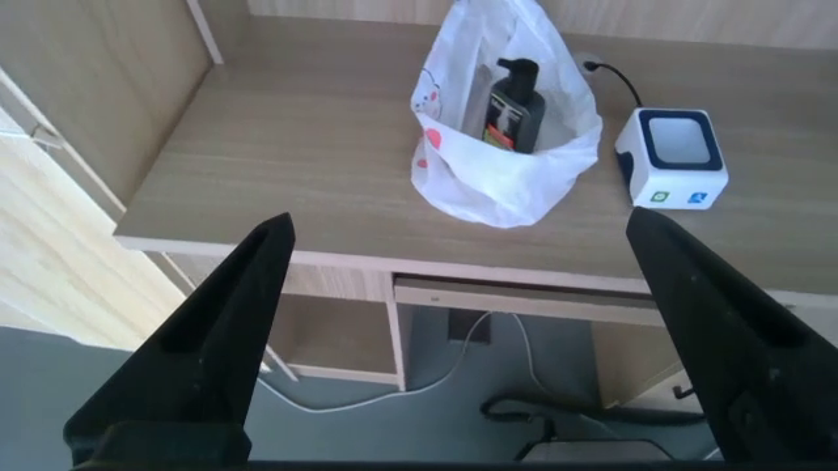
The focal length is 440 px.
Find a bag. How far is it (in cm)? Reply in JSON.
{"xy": [504, 183], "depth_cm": 43.6}
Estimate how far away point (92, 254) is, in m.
0.62
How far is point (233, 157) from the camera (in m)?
0.55
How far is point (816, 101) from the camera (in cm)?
61.8
